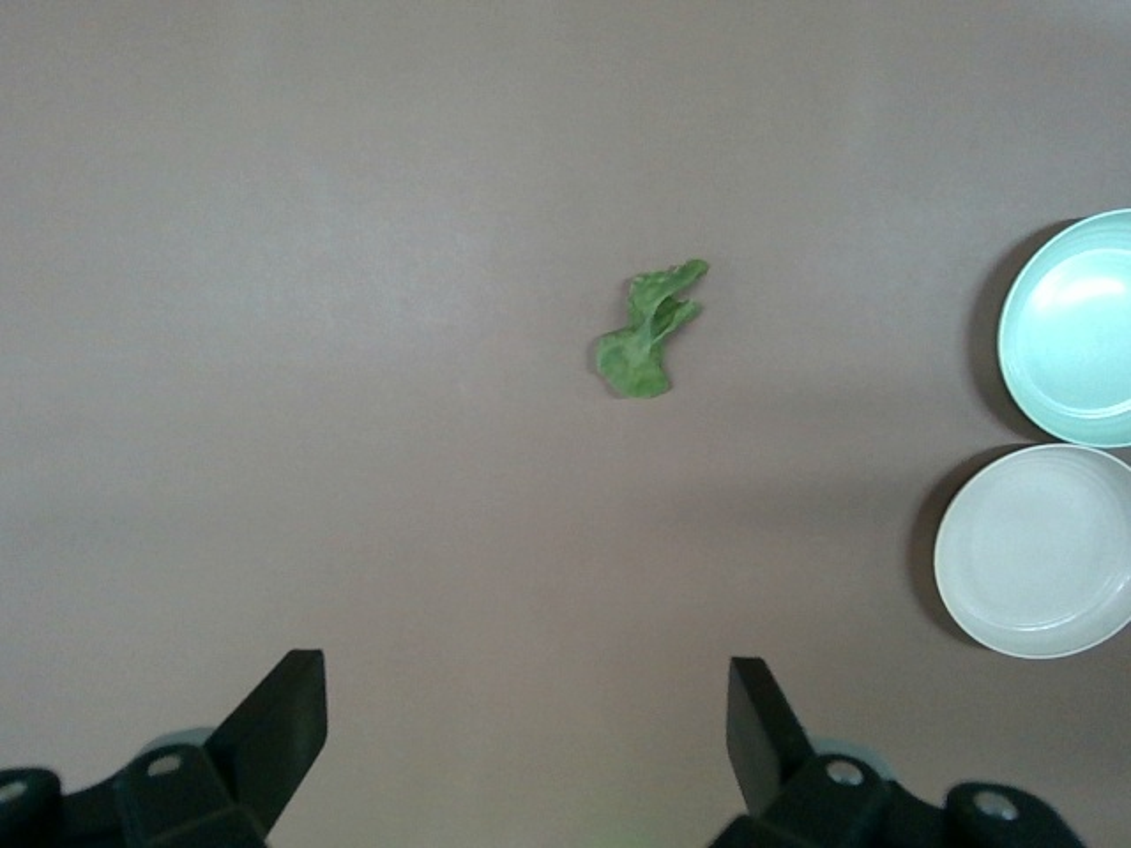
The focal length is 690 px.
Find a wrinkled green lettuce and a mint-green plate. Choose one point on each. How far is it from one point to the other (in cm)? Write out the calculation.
Wrinkled green lettuce: pixel (630, 354), depth: about 58.1 cm
Mint-green plate: pixel (1066, 317), depth: about 58.6 cm
Difference in the image plane: about 37.9 cm
Depth difference = 58.6 - 58.1 = 0.5 cm
Total distance = sqrt(difference in the image plane^2 + depth difference^2) = sqrt(37.9^2 + 0.5^2) = 37.9 cm
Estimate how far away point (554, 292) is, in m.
0.604
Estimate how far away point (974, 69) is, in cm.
56.6
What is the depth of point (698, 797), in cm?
67.5
